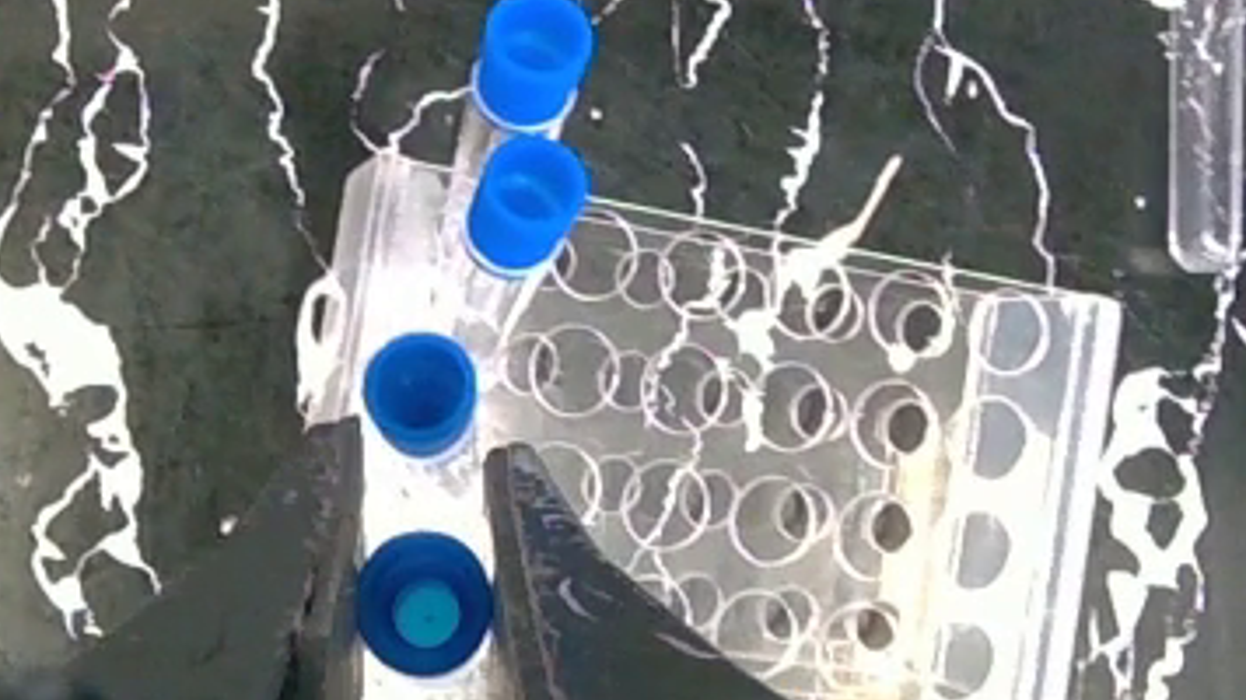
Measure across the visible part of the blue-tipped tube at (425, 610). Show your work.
True span: about 1.3 cm
Edges: (425, 533), (425, 677)
Span in pixels = 677 - 533 = 144 px
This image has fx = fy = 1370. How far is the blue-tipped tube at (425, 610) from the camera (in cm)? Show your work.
Distance = focal length * true span / span in pixels = 1370 * 1.3 / 144 = 12.4 cm
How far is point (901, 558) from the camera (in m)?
0.262
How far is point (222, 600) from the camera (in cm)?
9.7
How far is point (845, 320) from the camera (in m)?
0.262
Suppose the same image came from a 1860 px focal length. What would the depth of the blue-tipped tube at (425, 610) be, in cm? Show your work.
Distance = focal length * true span / span in pixels = 1860 * 1.3 / 144 = 16.8 cm
